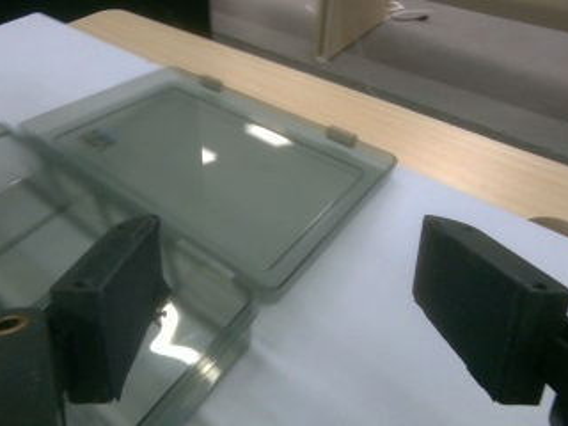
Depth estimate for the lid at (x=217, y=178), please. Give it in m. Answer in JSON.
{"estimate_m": 0.245}
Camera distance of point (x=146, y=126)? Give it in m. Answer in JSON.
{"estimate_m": 0.277}
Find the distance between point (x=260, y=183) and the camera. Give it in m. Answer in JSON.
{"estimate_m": 0.243}
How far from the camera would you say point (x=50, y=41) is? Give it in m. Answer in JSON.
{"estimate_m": 0.369}
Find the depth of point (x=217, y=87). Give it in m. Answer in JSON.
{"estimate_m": 0.301}
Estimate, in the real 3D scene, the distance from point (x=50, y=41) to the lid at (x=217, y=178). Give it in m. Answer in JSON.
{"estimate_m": 0.274}
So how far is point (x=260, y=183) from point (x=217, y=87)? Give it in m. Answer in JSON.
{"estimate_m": 0.106}
